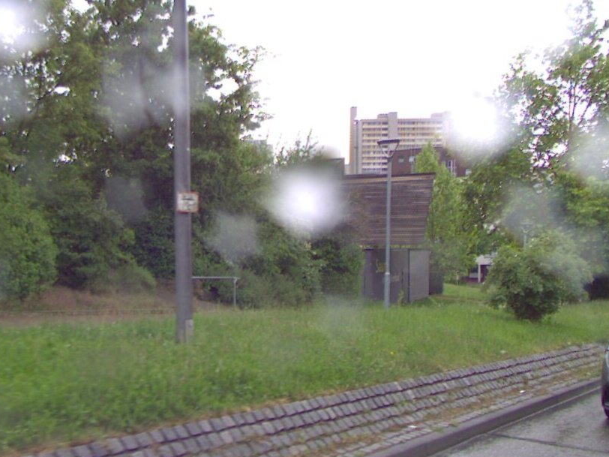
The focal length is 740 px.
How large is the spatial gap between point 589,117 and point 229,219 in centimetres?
2413

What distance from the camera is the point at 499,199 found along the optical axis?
4114 centimetres

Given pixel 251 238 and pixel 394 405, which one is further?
pixel 251 238

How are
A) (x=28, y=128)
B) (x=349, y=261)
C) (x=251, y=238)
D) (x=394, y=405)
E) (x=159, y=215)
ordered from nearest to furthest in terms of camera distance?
(x=394, y=405), (x=28, y=128), (x=159, y=215), (x=251, y=238), (x=349, y=261)

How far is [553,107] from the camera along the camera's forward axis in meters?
42.2

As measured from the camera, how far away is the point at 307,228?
29259 mm

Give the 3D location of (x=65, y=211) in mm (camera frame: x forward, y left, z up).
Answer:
(16612, 5490, 419)

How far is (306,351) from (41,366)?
325 centimetres

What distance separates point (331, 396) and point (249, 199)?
2094cm

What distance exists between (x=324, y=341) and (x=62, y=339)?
131 inches

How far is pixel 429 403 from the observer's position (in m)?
7.96

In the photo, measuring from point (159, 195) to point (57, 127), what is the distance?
17.1ft

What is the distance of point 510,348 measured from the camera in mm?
11249

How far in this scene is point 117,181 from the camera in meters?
24.4

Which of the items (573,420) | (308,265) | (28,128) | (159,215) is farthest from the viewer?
(308,265)

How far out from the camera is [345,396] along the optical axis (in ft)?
22.8

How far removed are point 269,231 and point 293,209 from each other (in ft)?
16.6

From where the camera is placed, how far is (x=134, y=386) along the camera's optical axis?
206 inches

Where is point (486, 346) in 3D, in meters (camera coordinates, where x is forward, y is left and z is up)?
(10.89, -2.45, -1.59)

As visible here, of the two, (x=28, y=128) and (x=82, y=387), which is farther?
(x=28, y=128)

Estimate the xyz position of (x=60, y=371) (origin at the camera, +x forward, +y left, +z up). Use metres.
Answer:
(5.10, 1.74, -0.98)

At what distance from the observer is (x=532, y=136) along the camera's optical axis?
41781 millimetres
